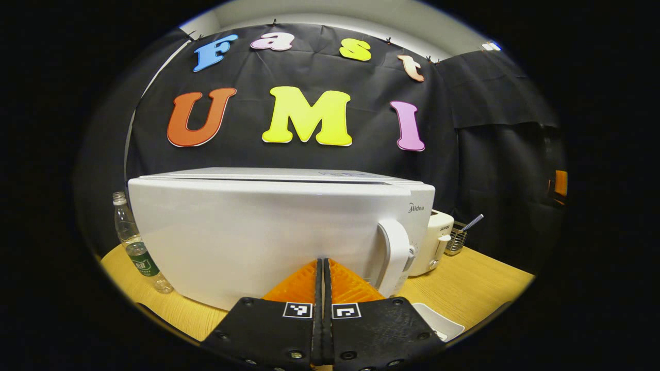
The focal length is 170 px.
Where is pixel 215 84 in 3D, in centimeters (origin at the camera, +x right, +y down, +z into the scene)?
(-46.6, -48.7, 42.6)

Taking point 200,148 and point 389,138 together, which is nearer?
point 200,148

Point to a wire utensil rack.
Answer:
(455, 241)

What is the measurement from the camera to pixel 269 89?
51.1cm

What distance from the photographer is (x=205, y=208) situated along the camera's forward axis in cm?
10.9

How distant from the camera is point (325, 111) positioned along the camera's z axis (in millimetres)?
577

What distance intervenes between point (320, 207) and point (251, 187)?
57mm

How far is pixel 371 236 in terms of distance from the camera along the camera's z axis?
0.461ft

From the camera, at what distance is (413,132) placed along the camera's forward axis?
0.656m

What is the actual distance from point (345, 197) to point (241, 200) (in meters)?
0.083

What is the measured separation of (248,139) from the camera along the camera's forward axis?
0.508 m

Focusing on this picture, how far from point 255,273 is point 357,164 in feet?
1.809

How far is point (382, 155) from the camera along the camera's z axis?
2.061 feet

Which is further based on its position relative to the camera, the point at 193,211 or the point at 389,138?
the point at 389,138

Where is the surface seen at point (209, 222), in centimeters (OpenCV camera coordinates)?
(-10.1, 3.4, 11.2)

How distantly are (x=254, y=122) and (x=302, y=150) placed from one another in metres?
0.216

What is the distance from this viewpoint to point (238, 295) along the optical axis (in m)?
0.131

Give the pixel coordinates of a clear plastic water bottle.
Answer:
(135, 245)
